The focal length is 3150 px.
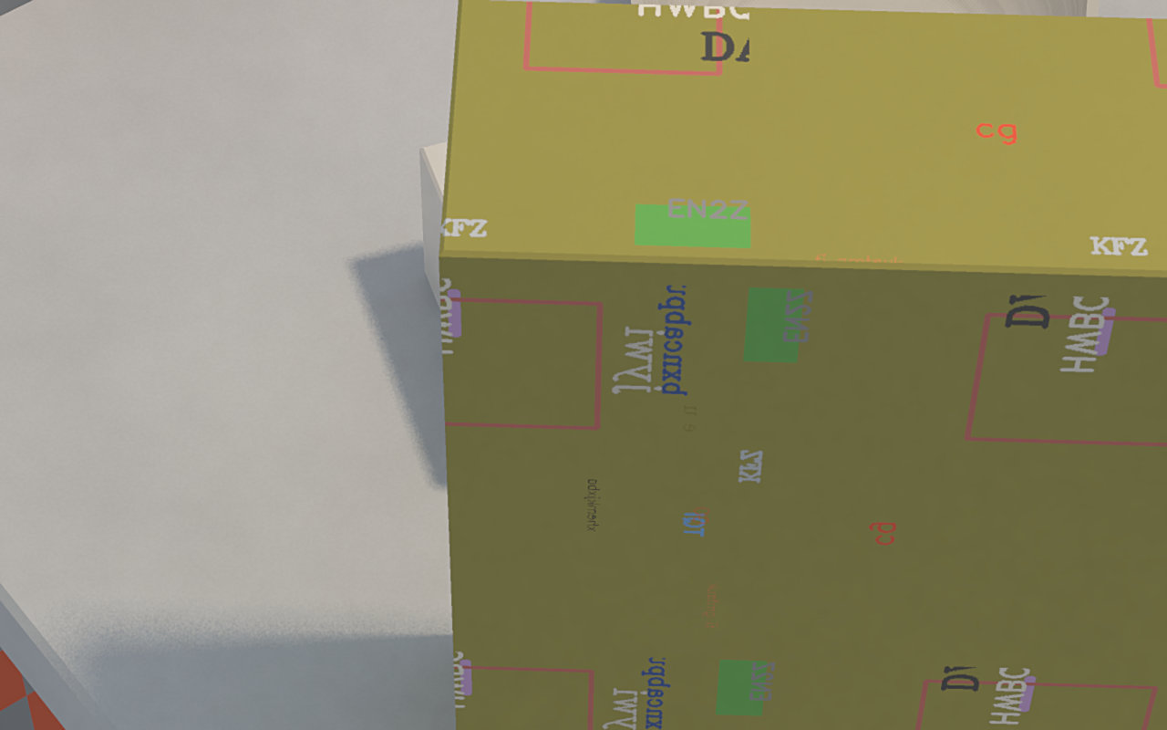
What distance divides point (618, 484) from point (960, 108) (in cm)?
9.0

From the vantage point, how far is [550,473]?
0.56 m

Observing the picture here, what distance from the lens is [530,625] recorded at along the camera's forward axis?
0.59m

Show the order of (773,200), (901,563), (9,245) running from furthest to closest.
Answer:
(9,245) > (901,563) > (773,200)

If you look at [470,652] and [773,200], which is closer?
[773,200]

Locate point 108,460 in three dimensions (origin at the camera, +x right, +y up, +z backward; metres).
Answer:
(-0.111, -0.022, -0.734)

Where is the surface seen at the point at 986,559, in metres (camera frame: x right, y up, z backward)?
(0.074, -0.036, -0.575)

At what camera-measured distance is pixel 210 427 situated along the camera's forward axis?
0.74m

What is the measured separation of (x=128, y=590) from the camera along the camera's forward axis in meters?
0.71

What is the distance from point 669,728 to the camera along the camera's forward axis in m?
0.62

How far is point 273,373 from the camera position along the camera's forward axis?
0.75 m

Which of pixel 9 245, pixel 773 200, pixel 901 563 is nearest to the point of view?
pixel 773 200

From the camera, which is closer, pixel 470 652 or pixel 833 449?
pixel 833 449

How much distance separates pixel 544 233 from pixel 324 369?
242 mm

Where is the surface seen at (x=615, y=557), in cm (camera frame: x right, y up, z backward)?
(0.6, -3.5, -57.8)

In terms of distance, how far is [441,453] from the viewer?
0.74m

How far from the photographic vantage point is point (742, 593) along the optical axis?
58.5 centimetres

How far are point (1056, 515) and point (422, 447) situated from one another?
0.21m

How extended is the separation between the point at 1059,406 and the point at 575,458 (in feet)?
0.28

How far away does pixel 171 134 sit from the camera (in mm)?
801

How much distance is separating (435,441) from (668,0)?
0.469 ft

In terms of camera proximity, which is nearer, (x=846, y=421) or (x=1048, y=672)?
(x=846, y=421)

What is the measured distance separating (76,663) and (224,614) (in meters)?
0.04
